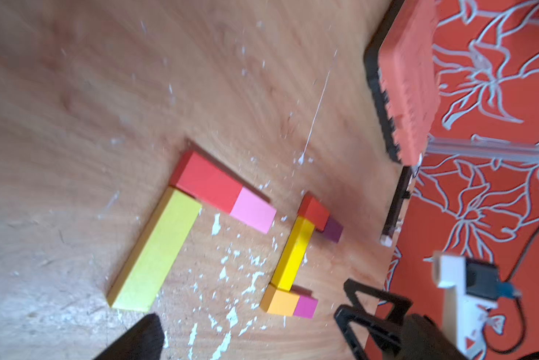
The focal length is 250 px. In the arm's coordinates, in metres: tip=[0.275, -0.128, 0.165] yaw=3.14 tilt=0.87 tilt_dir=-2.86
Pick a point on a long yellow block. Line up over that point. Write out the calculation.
Long yellow block: pixel (156, 250)
Spot straight below the gripper: (138, 224)
Offset right in the picture ≈ 0.006 m
Offset up in the picture ≈ -0.019 m
Picture right, in the arm's axes = (cos(yaw), sin(yaw)) = (cos(3.14), sin(3.14)) = (-1.000, 0.002)
Picture up, in the arm's axes = (-sin(yaw), cos(yaw)) = (-0.002, -1.000)
Move = offset right * picture right + offset up * picture up = 0.006 * (-1.000, 0.002) + (-0.019) * (-0.002, -1.000) = (-0.006, 0.019) m
Goal = tip + move = (0.275, -0.128) + (-0.006, 0.019) = (0.269, -0.109) m
Distance to move = sqrt((-0.006)^2 + 0.019^2) = 0.01992 m
Lined up to begin with (within 0.02 m)? 0.01992 < 0.02, so yes
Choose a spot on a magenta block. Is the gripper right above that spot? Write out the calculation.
Magenta block: pixel (253, 210)
Spot straight below the gripper: (138, 224)
Offset right in the picture ≈ 0.104 m
Offset up in the picture ≈ -0.014 m (measured parallel to the ground, though from here the point appears above the landing spot)
Picture right, in the arm's axes = (cos(yaw), sin(yaw)) = (cos(3.14), sin(3.14)) = (-1.000, 0.002)
Picture up, in the arm's axes = (-sin(yaw), cos(yaw)) = (-0.002, -1.000)
Move = offset right * picture right + offset up * picture up = 0.104 * (-1.000, 0.002) + (-0.014) * (-0.002, -1.000) = (-0.104, 0.014) m
Goal = tip + move = (0.275, -0.128) + (-0.104, 0.014) = (0.171, -0.114) m
Distance to move = sqrt((-0.104)^2 + 0.014^2) = 0.105 m
Lined up (within 0.02 m)? 0.105 >= 0.02, so no
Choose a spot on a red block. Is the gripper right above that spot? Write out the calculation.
Red block: pixel (197, 177)
Spot straight below the gripper: (138, 224)
Offset right in the picture ≈ 0.044 m
Offset up in the picture ≈ 0.029 m
Picture right, in the arm's axes = (cos(yaw), sin(yaw)) = (cos(3.14), sin(3.14)) = (-1.000, 0.002)
Picture up, in the arm's axes = (-sin(yaw), cos(yaw)) = (-0.002, -1.000)
Move = offset right * picture right + offset up * picture up = 0.044 * (-1.000, 0.002) + 0.029 * (-0.002, -1.000) = (-0.044, -0.029) m
Goal = tip + move = (0.275, -0.128) + (-0.044, -0.029) = (0.231, -0.157) m
Distance to move = sqrt((-0.044)^2 + (-0.029)^2) = 0.053 m
Lined up (within 0.02 m)? 0.053 >= 0.02, so no
